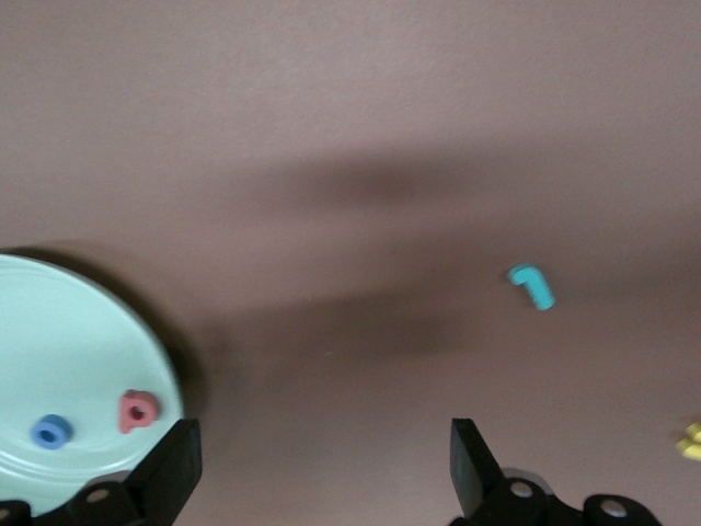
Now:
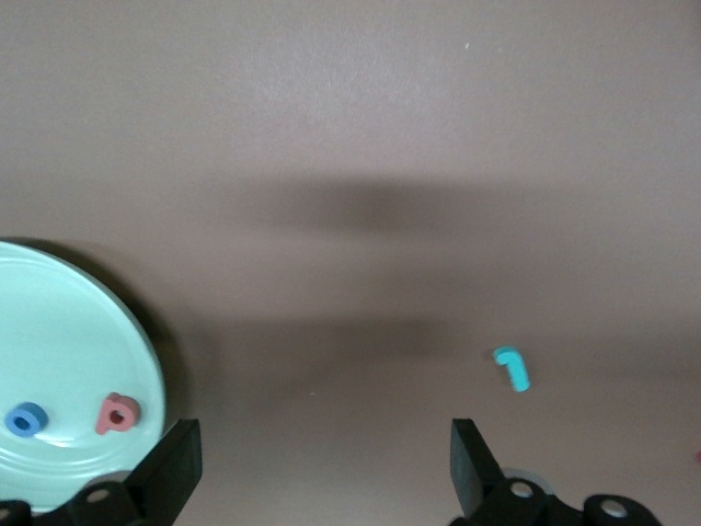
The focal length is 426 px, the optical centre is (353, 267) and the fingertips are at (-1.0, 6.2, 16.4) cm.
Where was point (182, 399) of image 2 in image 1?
[200, 387]
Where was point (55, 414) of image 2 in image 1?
[78, 422]
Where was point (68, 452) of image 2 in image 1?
[98, 456]
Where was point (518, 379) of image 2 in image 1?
[540, 296]
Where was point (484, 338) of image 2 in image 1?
[496, 260]
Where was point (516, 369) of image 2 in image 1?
[536, 286]
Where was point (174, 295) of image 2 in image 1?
[179, 289]
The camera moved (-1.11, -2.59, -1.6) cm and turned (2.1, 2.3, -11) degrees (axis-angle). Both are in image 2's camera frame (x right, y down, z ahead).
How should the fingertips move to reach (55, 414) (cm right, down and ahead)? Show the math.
Same point in image 1: (78, 422)
Lens distortion: small
Corrected for the turn = (78, 422) rotated by (-2.1, -2.3, 11) degrees = (22, 385)
Shift in x = 22 - 55 = -33 px
Pixels from centre = 22 - 353 = -331 px
Depth = (focal length * move right - pixels from centre * move ahead) / shift = (426 * (-1.11) - (-331) * (-1.6)) / (-33) = (-472.86 - 529.6) / (-33) = -1002.46 / (-33) = 30.4 cm
Right of the camera ~ -21.6 cm
Down from the camera ~ 10.6 cm
From the fingertips = (right, down, depth) - fingertips = (-21.6, 10.6, 30.4) - (-1.0, 6.2, 16.4) = (-20.6, 4.4, 14.0) cm
Between the fingers? no
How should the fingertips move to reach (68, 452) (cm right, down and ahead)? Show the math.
Same point in image 1: (98, 456)
Lens distortion: small
Corrected for the turn = (98, 456) rotated by (-2.1, -2.3, 11) degrees = (35, 424)
Shift in x = 35 - 68 = -33 px
Pixels from centre = 35 - 353 = -318 px
Depth = (focal length * move right - pixels from centre * move ahead) / shift = (426 * (-1.11) - (-318) * (-1.6)) / (-33) = (-472.86 - 508.8) / (-33) = -981.66 / (-33) = 29.7 cm
Right of the camera ~ -20.1 cm
Down from the camera ~ 13.1 cm
From the fingertips = (right, down, depth) - fingertips = (-20.1, 13.1, 29.7) - (-1.0, 6.2, 16.4) = (-19.1, 6.9, 13.3) cm
Between the fingers? no
